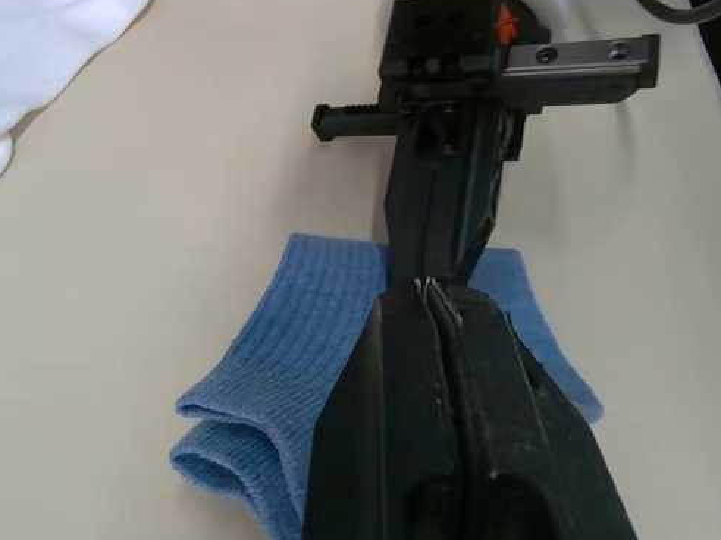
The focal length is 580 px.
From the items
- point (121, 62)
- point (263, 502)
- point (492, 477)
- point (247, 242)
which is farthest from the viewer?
point (121, 62)

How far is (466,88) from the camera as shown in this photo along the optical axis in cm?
16.4

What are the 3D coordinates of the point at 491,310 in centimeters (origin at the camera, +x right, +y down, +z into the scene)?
(1.7, 0.5, 7.9)

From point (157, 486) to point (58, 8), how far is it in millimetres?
263

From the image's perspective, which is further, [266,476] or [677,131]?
[677,131]

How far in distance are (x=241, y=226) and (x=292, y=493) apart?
111 millimetres

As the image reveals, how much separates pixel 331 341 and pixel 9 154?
179 millimetres

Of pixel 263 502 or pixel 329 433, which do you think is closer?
pixel 329 433

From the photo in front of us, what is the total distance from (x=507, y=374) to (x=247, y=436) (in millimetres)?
97

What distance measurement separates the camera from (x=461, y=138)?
0.165m

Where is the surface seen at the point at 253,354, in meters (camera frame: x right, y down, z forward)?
(-0.031, 0.024, 0.169)

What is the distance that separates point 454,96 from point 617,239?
87mm

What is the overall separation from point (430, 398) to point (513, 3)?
0.150m

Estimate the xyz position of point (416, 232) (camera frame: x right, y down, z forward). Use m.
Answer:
(0.015, -0.010, 0.160)

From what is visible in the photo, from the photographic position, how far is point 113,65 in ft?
0.929

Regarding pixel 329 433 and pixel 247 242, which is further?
pixel 247 242

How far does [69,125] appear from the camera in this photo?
0.260 m

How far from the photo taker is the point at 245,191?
0.229 m

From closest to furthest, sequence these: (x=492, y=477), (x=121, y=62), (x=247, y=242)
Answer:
(x=492, y=477)
(x=247, y=242)
(x=121, y=62)

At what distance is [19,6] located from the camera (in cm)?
30.4

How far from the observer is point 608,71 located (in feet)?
0.488

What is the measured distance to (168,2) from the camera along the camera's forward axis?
313 millimetres

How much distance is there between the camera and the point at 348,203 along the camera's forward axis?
0.223 m
